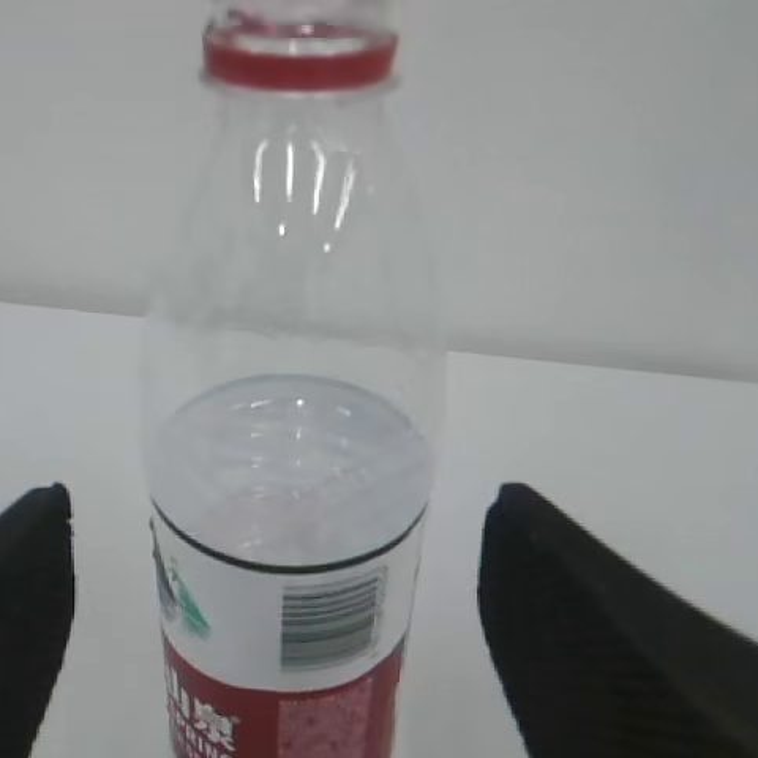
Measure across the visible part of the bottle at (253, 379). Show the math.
Actual span ≈ 16.3 cm
Edge pixels: (144, 379), (442, 379)
Span in the image = 442 - 144 = 298 px
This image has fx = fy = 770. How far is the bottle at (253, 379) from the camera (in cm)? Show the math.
Depth = focal length × actual span / span in the image = 770 × 16.3 / 298 = 42.1 cm
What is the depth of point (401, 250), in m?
0.437
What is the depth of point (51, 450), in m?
0.369
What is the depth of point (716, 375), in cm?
44.5
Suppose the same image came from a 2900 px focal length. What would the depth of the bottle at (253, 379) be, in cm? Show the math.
Depth = focal length × actual span / span in the image = 2900 × 16.3 / 298 = 158.6 cm
